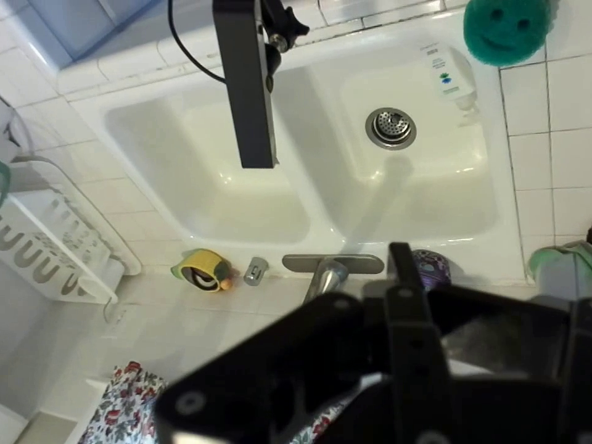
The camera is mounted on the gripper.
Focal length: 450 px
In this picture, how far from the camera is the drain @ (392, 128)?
That's 992 mm.
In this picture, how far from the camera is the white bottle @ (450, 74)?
That's 782 mm.
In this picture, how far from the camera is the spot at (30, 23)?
That's 884 mm.
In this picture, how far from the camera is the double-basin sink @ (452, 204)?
That's 941 mm.
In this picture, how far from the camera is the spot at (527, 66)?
That's 579 mm.
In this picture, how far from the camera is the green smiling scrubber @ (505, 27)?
That's 519 mm.
